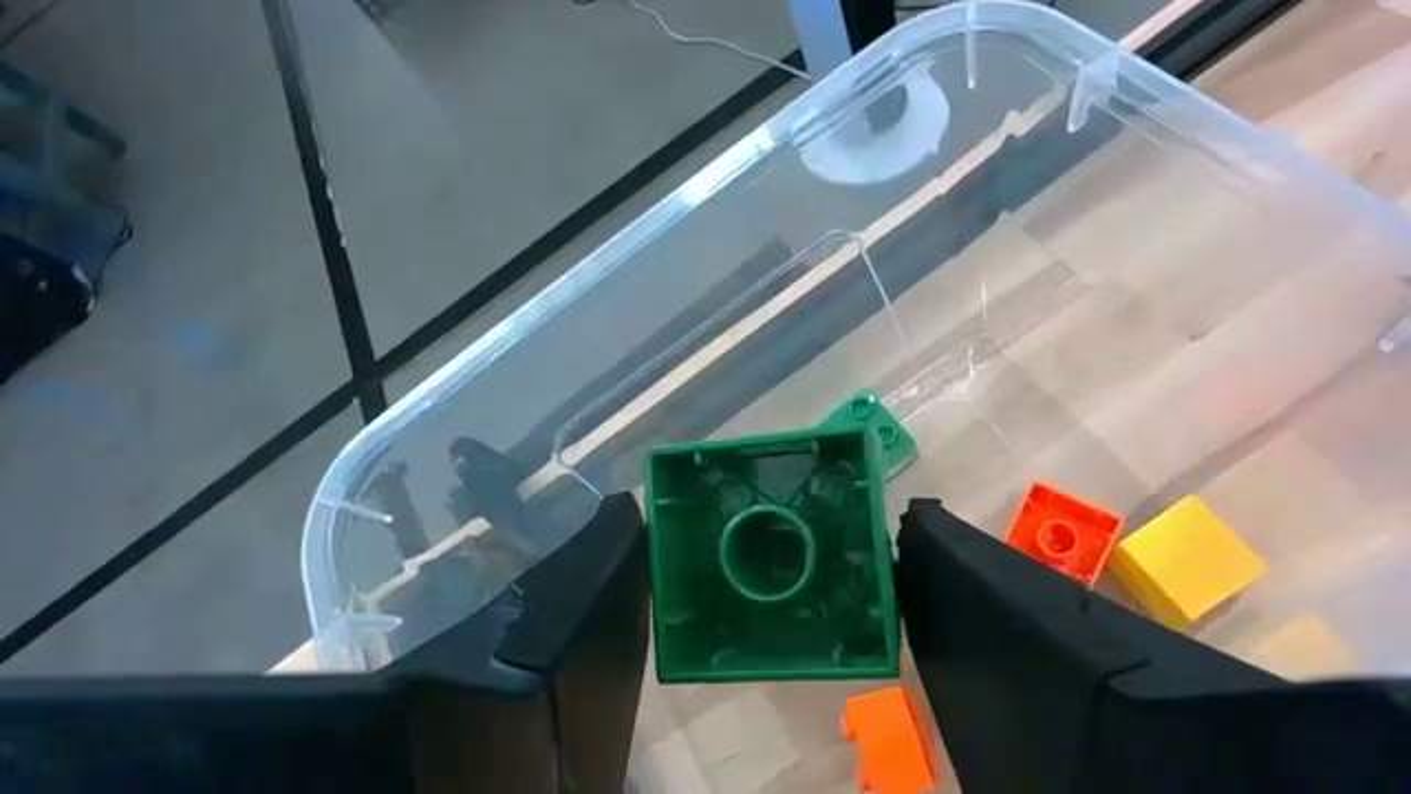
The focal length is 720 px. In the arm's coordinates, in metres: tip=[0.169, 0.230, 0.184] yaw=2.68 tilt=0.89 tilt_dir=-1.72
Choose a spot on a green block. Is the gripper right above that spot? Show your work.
Green block: at (770, 559)
Going straight down, the gripper lands at: (777, 528)
Gap right in the image: about 0.001 m
Gap up in the image: about -0.007 m
Image right, in the arm's axes = (cos(yaw), sin(yaw)) = (cos(2.68), sin(2.68)) = (-0.895, 0.445)
Image up, in the arm's axes = (-sin(yaw), cos(yaw)) = (-0.445, -0.895)
Move = gap right * image right + gap up * image up = 0.001 * (-0.895, 0.445) + (-0.007) * (-0.445, -0.895) = (0.002, 0.007) m
Goal = tip + move = (0.169, 0.230) + (0.002, 0.007) = (0.171, 0.237) m
Distance to move = sqrt(0.002^2 + 0.007^2) = 0.007 m
Lined up (within 0.02 m)? 0.007 < 0.02, so yes
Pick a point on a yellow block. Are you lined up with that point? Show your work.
Yellow block: at (1185, 554)
Going straight down, the gripper lands at: (777, 528)
Gap right in the image: about 0.089 m
Gap up in the image: about 0.028 m (measured in the arm's xy plane; from this camera angle, the point appears below the landing spot)
Image right, in the arm's axes = (cos(yaw), sin(yaw)) = (cos(2.68), sin(2.68)) = (-0.895, 0.445)
Image up, in the arm's axes = (-sin(yaw), cos(yaw)) = (-0.445, -0.895)
Move = gap right * image right + gap up * image up = 0.089 * (-0.895, 0.445) + 0.028 * (-0.445, -0.895) = (-0.092, 0.015) m
Goal = tip + move = (0.169, 0.230) + (-0.092, 0.015) = (0.077, 0.245) m
Distance to move = sqrt((-0.092)^2 + 0.015^2) = 0.093 m
Lined up (within 0.02 m)? 0.093 >= 0.02, so no
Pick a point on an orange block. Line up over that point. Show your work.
Orange block: at (1061, 532)
Going straight down, the gripper lands at: (777, 528)
Gap right in the image: about 0.056 m
Gap up in the image: about 0.041 m
Image right, in the arm's axes = (cos(yaw), sin(yaw)) = (cos(2.68), sin(2.68)) = (-0.895, 0.445)
Image up, in the arm's axes = (-sin(yaw), cos(yaw)) = (-0.445, -0.895)
Move = gap right * image right + gap up * image up = 0.056 * (-0.895, 0.445) + 0.041 * (-0.445, -0.895) = (-0.068, -0.012) m
Goal = tip + move = (0.169, 0.230) + (-0.068, -0.012) = (0.101, 0.218) m
Distance to move = sqrt((-0.068)^2 + (-0.012)^2) = 0.069 m
Lined up to begin with (within 0.02 m)? 0.069 >= 0.02, so no
